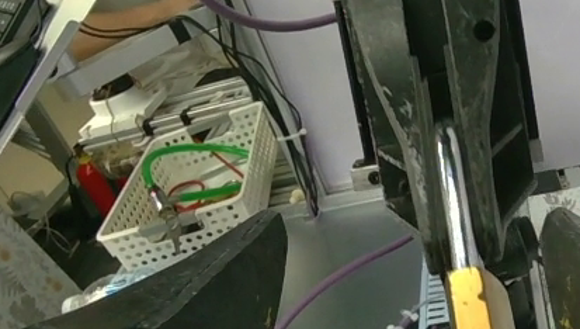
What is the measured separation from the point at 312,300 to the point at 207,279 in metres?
0.627

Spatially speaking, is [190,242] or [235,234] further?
[190,242]

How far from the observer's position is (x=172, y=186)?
1068 mm

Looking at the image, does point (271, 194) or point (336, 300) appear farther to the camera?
point (271, 194)

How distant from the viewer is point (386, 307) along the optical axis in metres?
0.654

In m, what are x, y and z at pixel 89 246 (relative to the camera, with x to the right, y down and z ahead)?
(-0.823, 0.345, 2.793)

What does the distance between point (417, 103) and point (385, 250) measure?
0.552m

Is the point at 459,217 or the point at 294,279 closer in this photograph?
the point at 459,217

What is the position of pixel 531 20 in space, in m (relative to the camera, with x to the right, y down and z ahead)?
(0.296, -0.178, 0.704)

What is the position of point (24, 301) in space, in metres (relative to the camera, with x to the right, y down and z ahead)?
(-0.878, 0.464, 2.293)

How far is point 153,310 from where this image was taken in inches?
3.57

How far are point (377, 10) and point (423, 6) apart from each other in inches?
0.67

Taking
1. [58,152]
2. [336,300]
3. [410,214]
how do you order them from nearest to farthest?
[410,214], [336,300], [58,152]

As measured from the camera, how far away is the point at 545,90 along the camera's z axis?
748 millimetres

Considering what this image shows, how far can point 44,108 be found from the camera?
2843mm

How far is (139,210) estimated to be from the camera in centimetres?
96.5

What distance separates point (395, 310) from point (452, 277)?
0.516 m

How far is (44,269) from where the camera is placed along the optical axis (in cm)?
241.3

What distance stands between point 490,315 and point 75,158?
9.112 ft

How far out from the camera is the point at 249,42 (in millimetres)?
788

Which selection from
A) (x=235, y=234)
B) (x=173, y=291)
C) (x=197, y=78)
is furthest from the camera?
(x=197, y=78)

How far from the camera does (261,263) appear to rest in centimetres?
13.0

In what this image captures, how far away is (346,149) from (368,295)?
23.9 cm
